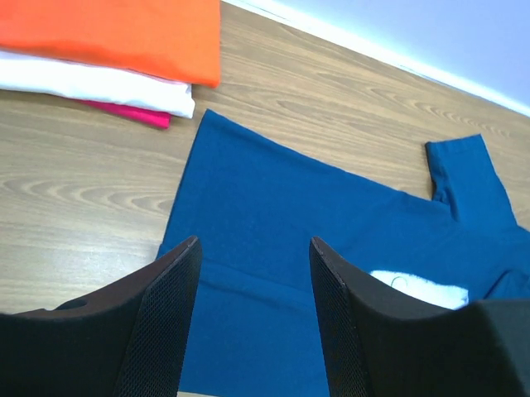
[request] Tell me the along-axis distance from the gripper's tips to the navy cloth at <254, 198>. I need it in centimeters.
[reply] 18.0 centimeters.
